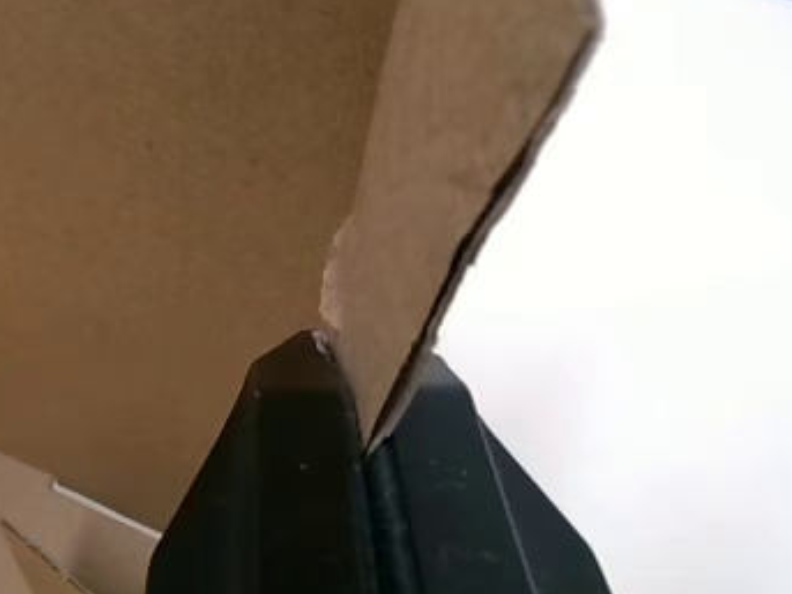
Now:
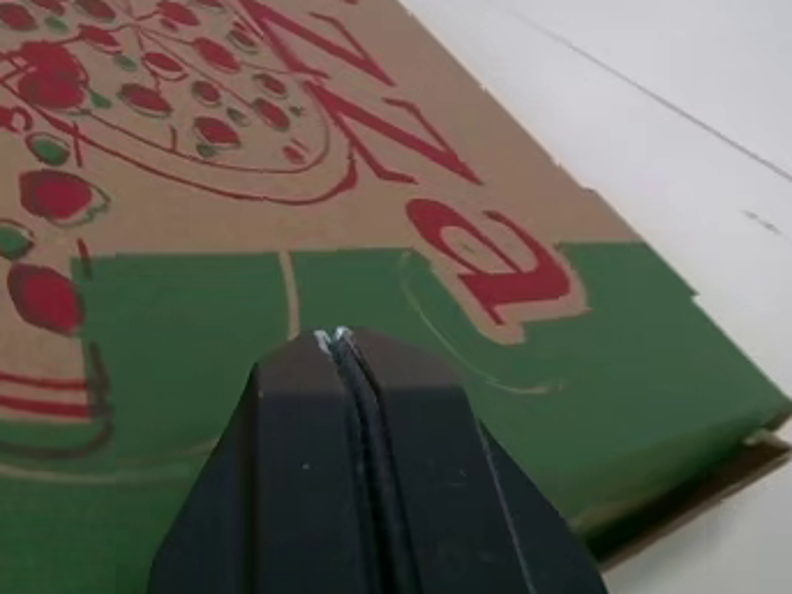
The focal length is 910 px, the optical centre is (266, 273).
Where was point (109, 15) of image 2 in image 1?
out of view
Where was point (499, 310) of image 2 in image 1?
out of view
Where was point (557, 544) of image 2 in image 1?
on the gripper
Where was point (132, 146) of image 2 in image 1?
out of view
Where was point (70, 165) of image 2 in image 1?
out of view
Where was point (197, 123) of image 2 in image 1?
out of view
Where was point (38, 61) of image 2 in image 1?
out of view
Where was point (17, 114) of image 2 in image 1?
out of view
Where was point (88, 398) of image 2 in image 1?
out of view
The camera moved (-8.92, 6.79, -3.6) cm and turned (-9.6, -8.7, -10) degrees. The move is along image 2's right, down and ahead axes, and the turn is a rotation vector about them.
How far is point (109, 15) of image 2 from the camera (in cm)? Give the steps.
In image 1: out of view, so can't triangulate
Depth ≈ 16.0 cm
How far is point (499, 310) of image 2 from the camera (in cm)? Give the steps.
In image 1: out of view, so can't triangulate
Depth ≈ 14.4 cm
